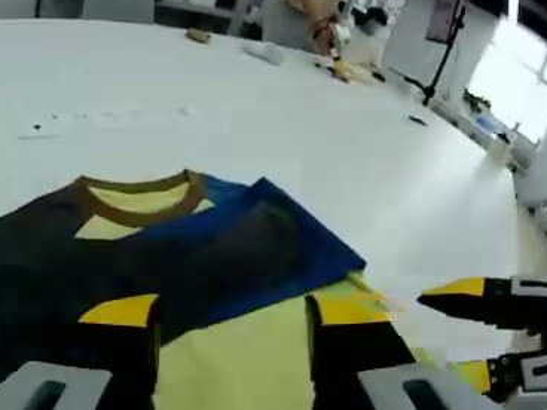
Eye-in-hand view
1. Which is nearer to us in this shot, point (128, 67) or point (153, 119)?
point (153, 119)
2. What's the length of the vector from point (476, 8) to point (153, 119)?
~597.2 centimeters
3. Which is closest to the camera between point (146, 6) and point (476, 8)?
point (146, 6)
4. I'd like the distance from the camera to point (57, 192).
~24.4 centimeters
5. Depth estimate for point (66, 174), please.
~26.9 centimeters
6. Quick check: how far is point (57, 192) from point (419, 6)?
~592.9 centimeters
